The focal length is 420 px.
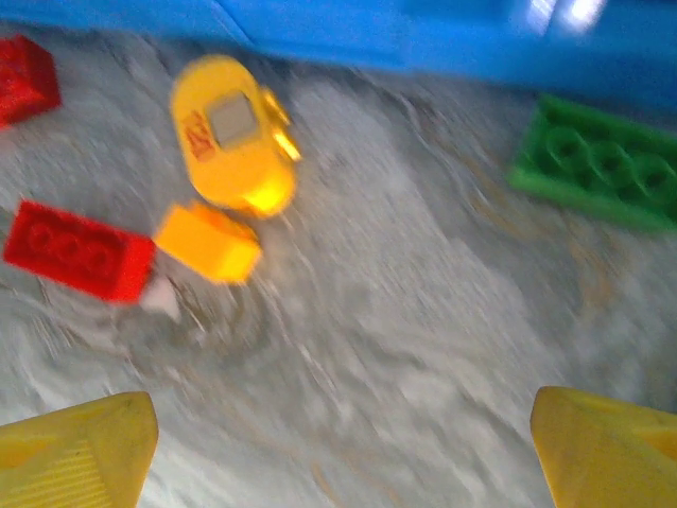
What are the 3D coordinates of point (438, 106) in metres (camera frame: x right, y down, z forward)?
(0.045, -0.067, 0.187)

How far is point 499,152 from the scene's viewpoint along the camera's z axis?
18.1 centimetres

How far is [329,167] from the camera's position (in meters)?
0.194

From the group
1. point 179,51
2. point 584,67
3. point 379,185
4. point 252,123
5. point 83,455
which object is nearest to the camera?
point 83,455

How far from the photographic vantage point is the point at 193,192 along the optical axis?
205mm

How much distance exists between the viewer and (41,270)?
0.192 meters

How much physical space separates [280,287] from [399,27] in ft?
0.387

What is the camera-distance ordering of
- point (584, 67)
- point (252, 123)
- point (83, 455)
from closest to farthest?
point (83, 455) → point (584, 67) → point (252, 123)

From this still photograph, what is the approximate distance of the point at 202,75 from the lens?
0.173m

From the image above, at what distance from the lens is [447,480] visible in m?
0.175

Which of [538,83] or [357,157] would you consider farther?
[357,157]

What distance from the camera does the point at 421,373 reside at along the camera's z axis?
18.0cm

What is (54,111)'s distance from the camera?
22.2 cm

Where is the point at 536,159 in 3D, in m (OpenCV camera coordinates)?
(0.078, -0.037, 0.161)

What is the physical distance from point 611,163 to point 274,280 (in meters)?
0.147

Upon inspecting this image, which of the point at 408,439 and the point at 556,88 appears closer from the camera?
the point at 556,88

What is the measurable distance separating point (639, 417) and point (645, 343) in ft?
0.382

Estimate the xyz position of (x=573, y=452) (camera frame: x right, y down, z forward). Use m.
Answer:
(0.045, 0.038, 0.078)

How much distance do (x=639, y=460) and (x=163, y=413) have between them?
0.195m

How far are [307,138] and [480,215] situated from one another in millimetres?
87

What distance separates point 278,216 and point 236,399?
0.088 meters

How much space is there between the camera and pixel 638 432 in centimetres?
6.9

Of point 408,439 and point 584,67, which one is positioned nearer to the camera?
point 584,67
